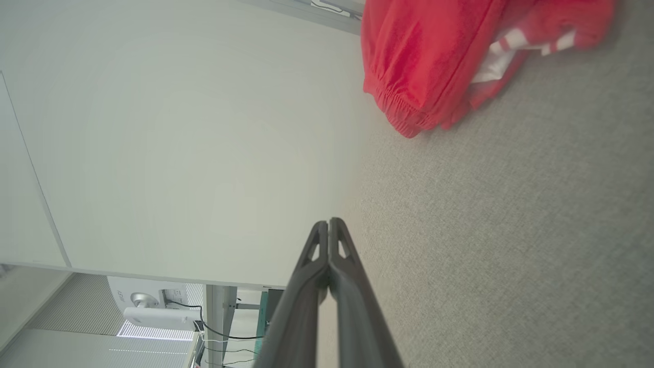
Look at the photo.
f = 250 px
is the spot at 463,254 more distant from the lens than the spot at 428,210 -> No
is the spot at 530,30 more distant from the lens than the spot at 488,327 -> No
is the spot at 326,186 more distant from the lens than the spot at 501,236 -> Yes
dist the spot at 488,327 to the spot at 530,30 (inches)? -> Roughly 6.9 inches in a straight line.
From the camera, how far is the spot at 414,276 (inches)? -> Close to 8.9 inches.
